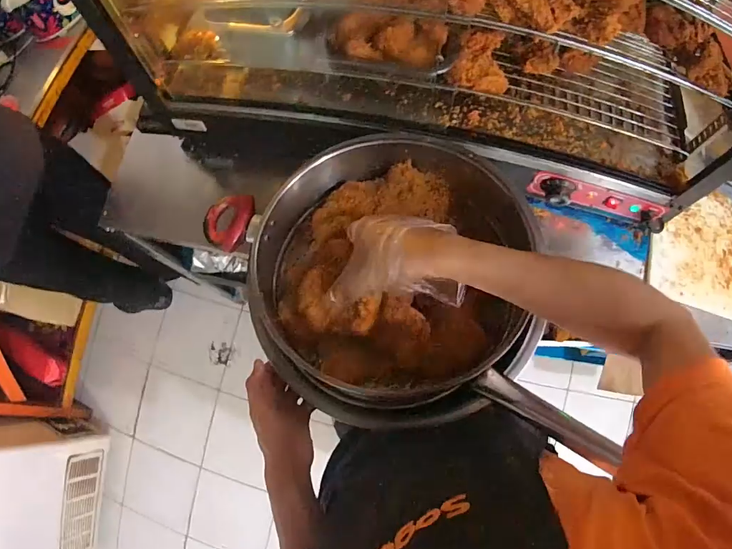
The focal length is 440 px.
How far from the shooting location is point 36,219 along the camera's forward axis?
1.03 metres

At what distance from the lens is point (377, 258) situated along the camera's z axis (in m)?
0.43

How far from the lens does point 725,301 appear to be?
62.0 cm

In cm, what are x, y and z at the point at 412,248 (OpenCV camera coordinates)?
(4.4, -2.4, 41.7)

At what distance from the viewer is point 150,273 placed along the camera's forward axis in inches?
57.14

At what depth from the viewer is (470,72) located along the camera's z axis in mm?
523

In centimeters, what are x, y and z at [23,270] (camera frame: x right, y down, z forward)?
(-107.7, -0.8, 106.7)

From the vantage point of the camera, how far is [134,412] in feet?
4.93

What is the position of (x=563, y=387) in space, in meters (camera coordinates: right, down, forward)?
(0.728, 0.421, 1.468)

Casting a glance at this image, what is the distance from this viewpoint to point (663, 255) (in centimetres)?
64.7

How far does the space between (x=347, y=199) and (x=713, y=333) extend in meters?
0.74

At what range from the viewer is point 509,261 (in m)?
0.40

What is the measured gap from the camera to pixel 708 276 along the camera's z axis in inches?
25.14
